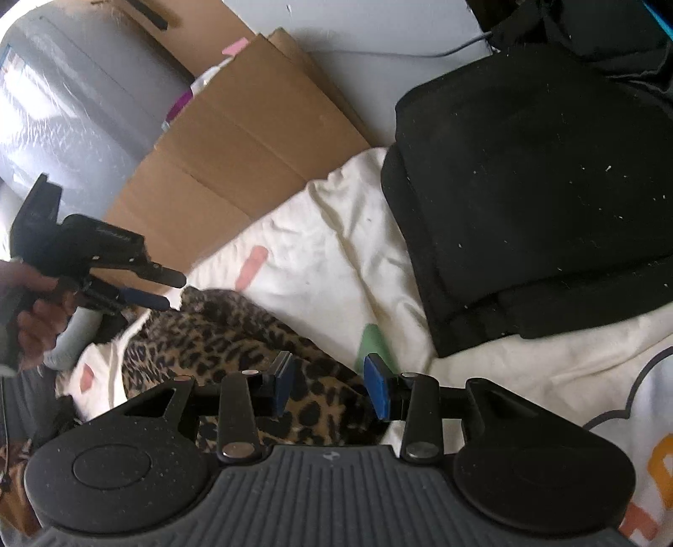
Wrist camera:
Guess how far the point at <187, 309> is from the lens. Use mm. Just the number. 383
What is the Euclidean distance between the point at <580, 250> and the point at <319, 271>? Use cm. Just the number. 22.4
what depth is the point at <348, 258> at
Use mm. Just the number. 273
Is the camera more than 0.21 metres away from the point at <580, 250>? No
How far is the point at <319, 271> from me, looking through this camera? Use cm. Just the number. 29.7
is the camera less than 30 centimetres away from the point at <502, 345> Yes
